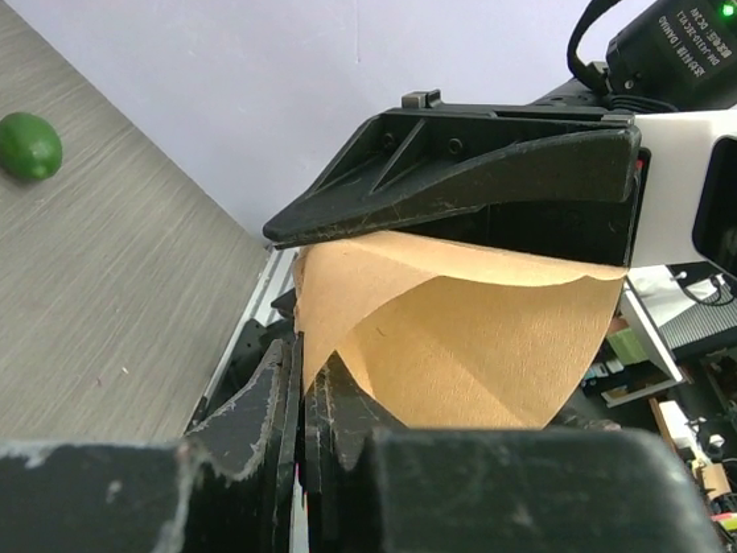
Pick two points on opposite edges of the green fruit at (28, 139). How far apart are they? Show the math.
Real size ≈ 7.5 cm
Endpoints: (28, 114), (28, 180)
Apparent size = 180 − 114 = 66 px
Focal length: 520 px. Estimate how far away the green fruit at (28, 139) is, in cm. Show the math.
Distance = focal length × real size ÷ apparent size = 520 × 7.5 ÷ 66 = 59.1 cm
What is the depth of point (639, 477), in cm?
3.3
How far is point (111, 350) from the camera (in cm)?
58.2
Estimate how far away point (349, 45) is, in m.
0.70
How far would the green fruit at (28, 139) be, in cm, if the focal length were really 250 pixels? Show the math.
Distance = focal length × real size ÷ apparent size = 250 × 7.5 ÷ 66 = 28.4 cm
